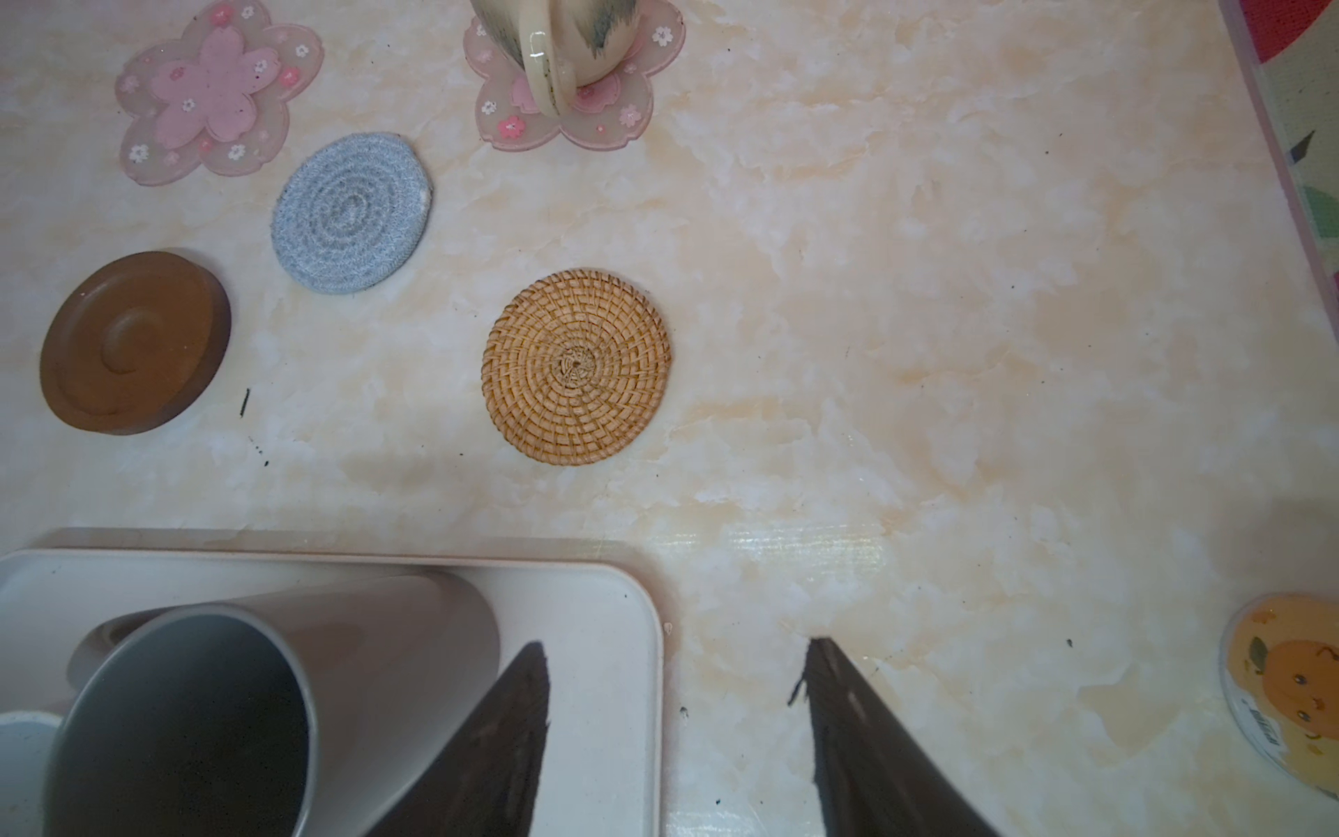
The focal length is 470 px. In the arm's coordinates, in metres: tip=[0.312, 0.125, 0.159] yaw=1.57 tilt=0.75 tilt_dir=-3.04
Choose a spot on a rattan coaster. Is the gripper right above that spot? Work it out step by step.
Rattan coaster: pixel (579, 341)
Where the gripper would land: (697, 591)
Error right in the picture ≈ -0.065 m
Error up in the picture ≈ 0.127 m
Picture right, in the arm's axes = (cos(yaw), sin(yaw)) = (cos(1.57), sin(1.57)) = (0.001, 1.000)
Picture up, in the arm's axes = (-sin(yaw), cos(yaw)) = (-1.000, 0.001)
Move = error right × picture right + error up × picture up = -0.065 × (0.001, 1.000) + 0.127 × (-1.000, 0.001) = (-0.127, -0.065) m
New position = tip + move = (0.312, 0.125) + (-0.127, -0.065) = (0.185, 0.060) m
Distance to move = √((-0.127)² + (-0.065)²) = 0.143 m
Lined up (within 0.02 m)? 0.143 ≥ 0.02, so no
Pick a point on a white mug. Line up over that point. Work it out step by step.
White mug: pixel (569, 39)
Where the gripper would land: (697, 591)
Error right in the picture ≈ -0.063 m
Error up in the picture ≈ 0.269 m
Picture right, in the arm's axes = (cos(yaw), sin(yaw)) = (cos(1.57), sin(1.57)) = (0.001, 1.000)
Picture up, in the arm's axes = (-sin(yaw), cos(yaw)) = (-1.000, 0.001)
Move = error right × picture right + error up × picture up = -0.063 × (0.001, 1.000) + 0.269 × (-1.000, 0.001) = (-0.269, -0.063) m
New position = tip + move = (0.312, 0.125) + (-0.269, -0.063) = (0.043, 0.062) m
Distance to move = √((-0.269)² + (-0.063)²) = 0.276 m
Lined up to begin with (within 0.02 m)? 0.276 ≥ 0.02, so no
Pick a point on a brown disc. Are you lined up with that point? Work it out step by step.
Brown disc: pixel (137, 335)
Where the gripper would land: (697, 591)
Error right in the picture ≈ -0.343 m
Error up in the picture ≈ 0.139 m
Picture right, in the arm's axes = (cos(yaw), sin(yaw)) = (cos(1.57), sin(1.57)) = (0.001, 1.000)
Picture up, in the arm's axes = (-sin(yaw), cos(yaw)) = (-1.000, 0.001)
Move = error right × picture right + error up × picture up = -0.343 × (0.001, 1.000) + 0.139 × (-1.000, 0.001) = (-0.139, -0.343) m
New position = tip + move = (0.312, 0.125) + (-0.139, -0.343) = (0.173, -0.218) m
Distance to move = √((-0.139)² + (-0.343)²) = 0.370 m
Lined up (within 0.02 m)? 0.370 ≥ 0.02, so no
